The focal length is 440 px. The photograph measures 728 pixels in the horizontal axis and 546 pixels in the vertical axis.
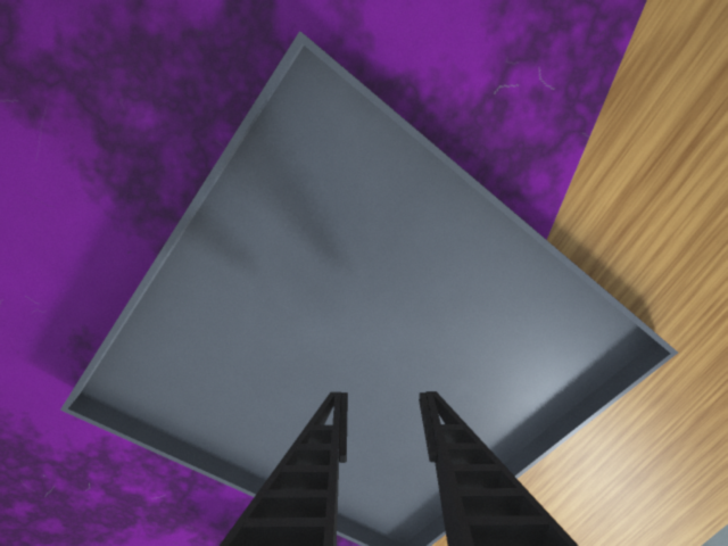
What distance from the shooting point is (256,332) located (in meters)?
0.17

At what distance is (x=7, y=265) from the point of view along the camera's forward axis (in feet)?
0.53

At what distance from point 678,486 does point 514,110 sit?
221mm

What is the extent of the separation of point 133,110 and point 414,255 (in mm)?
105

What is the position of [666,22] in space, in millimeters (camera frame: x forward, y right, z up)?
(136, 94, 78)

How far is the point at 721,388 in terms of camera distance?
202 mm

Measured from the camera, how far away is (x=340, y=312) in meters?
0.17

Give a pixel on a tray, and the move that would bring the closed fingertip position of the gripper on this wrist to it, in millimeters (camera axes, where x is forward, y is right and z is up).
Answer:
(356, 311), offset (18, -10, 28)

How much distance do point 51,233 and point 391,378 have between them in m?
0.14

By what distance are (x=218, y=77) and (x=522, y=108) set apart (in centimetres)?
9.8

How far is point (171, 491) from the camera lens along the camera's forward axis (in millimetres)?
216

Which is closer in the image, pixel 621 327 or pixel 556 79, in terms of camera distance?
pixel 556 79

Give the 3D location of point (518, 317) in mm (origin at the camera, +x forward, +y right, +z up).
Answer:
(176, 62, -18)

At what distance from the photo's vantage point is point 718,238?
169 millimetres

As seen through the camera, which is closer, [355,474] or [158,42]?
[158,42]

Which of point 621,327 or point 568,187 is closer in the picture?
point 568,187

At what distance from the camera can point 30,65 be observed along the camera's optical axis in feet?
0.43

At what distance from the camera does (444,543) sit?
0.801 ft
